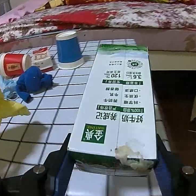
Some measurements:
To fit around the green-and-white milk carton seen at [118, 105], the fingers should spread 5.0 cm.
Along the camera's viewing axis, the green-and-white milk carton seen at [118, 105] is 11.0 cm out.
